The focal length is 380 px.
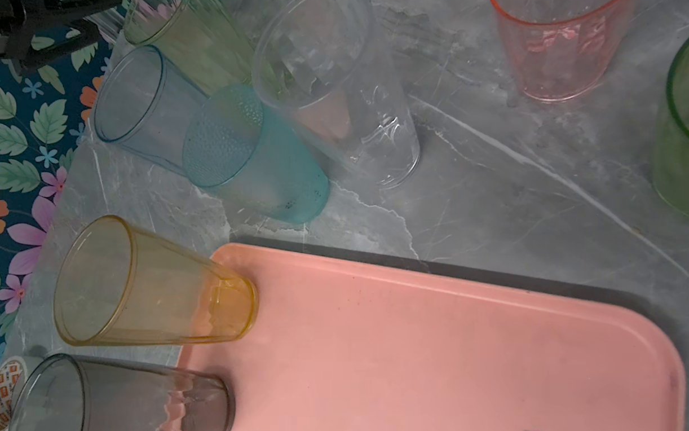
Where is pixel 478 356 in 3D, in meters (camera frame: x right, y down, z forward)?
(0.092, 0.091, 0.259)

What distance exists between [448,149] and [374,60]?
0.128m

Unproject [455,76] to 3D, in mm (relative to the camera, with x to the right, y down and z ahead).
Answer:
(97, -113, 343)

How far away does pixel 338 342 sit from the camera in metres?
0.308

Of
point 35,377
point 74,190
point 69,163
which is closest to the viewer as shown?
point 35,377

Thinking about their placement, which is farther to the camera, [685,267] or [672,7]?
[672,7]

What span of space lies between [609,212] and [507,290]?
0.081 m

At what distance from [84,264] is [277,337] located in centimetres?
16.0

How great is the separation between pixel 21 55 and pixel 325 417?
358mm

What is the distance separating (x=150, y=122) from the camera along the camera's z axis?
290 millimetres

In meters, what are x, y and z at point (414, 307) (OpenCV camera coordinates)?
(0.054, 0.066, 0.290)

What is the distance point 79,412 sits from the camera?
0.749 ft

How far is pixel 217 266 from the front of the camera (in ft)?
1.063

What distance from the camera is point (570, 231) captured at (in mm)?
263

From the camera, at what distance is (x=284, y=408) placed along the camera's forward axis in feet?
1.018

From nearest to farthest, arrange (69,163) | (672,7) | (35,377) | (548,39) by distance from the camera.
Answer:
1. (548,39)
2. (35,377)
3. (672,7)
4. (69,163)

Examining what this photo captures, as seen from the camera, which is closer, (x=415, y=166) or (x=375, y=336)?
(x=375, y=336)

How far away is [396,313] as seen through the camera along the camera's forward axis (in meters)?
0.295

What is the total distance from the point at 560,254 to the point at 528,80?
11.8cm

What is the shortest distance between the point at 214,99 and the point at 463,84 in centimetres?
20.8

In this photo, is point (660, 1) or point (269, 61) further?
point (660, 1)

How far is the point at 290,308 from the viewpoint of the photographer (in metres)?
0.339

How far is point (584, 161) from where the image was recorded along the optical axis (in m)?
0.273
